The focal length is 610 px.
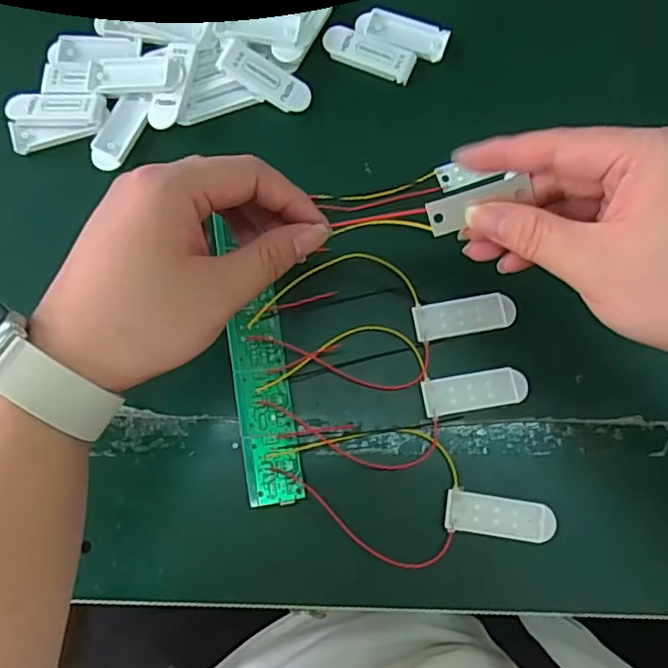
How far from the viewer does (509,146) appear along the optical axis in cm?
25.6

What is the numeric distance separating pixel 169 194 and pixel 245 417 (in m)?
0.128

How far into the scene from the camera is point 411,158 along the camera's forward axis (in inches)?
14.42

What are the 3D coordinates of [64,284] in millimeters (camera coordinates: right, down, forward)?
(-105, -19, 236)

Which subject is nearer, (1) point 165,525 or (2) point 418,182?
(1) point 165,525

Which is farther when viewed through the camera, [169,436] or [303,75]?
[303,75]

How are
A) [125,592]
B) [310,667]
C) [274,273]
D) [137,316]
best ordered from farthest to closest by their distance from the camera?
[310,667] → [125,592] → [274,273] → [137,316]

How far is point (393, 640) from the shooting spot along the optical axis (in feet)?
1.164

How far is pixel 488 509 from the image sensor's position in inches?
12.63

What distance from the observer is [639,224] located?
229 mm

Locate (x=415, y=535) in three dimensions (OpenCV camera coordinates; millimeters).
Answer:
(44, 110, 331)

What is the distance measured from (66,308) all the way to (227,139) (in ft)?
0.587

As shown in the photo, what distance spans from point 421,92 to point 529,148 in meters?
0.145

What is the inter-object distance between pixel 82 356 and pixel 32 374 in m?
0.018

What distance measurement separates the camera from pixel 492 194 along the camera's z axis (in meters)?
0.271

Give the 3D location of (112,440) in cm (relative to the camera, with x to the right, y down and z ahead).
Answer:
(-12.1, 5.8, 33.3)

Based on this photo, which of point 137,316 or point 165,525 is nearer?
point 137,316

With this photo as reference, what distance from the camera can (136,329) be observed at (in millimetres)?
228

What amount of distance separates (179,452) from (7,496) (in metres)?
0.123

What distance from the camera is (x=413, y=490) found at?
338 mm

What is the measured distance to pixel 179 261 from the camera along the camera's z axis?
236 mm

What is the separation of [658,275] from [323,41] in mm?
256

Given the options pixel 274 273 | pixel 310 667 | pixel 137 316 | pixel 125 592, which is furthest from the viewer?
pixel 310 667
